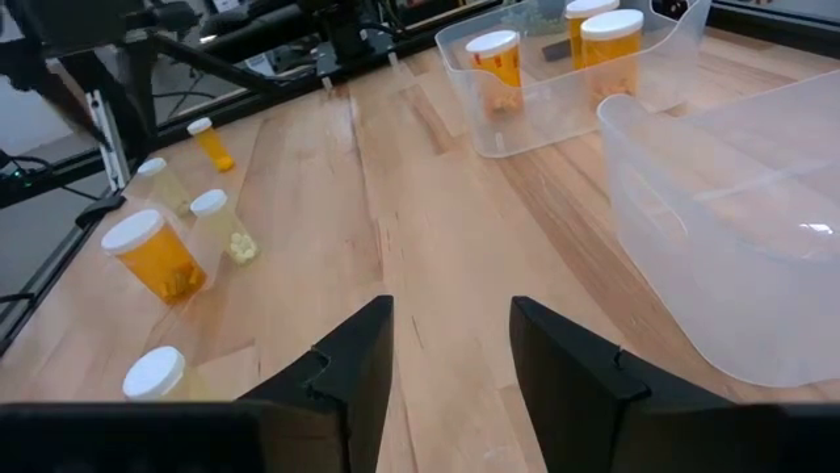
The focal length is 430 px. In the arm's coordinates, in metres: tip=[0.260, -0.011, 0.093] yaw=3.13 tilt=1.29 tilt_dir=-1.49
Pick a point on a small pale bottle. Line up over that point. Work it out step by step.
Small pale bottle: at (211, 209)
Spot straight below the gripper: below the picture
Error right in the picture ≈ -0.187 m
Error up in the picture ≈ 0.190 m
Picture right, in the arm's axes = (cos(yaw), sin(yaw)) = (cos(3.13), sin(3.13)) = (-1.000, 0.012)
Picture up, in the arm's axes = (-sin(yaw), cos(yaw)) = (-0.012, -1.000)
Move = error right × picture right + error up × picture up = -0.187 × (-1.000, 0.012) + 0.190 × (-0.012, -1.000) = (0.185, -0.192) m
Goal = tip + move = (0.260, -0.011) + (0.185, -0.192) = (0.445, -0.203) m
Length of the move = √(0.185² + (-0.192)²) = 0.267 m
Lined up already (within 0.02 m)? 0.267 ≥ 0.02, so no
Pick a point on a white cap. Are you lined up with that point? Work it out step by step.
White cap: at (155, 373)
Spot straight below the gripper: below the picture
Error right in the picture ≈ -0.150 m
Error up in the picture ≈ 0.039 m
Picture right, in the arm's axes = (cos(yaw), sin(yaw)) = (cos(3.13), sin(3.13)) = (-1.000, 0.012)
Picture up, in the arm's axes = (-sin(yaw), cos(yaw)) = (-0.012, -1.000)
Move = error right × picture right + error up × picture up = -0.150 × (-1.000, 0.012) + 0.039 × (-0.012, -1.000) = (0.150, -0.041) m
Goal = tip + move = (0.260, -0.011) + (0.150, -0.041) = (0.410, -0.052) m
Length of the move = √(0.150² + (-0.041)²) = 0.156 m
Lined up (within 0.02 m)? 0.156 ≥ 0.02, so no
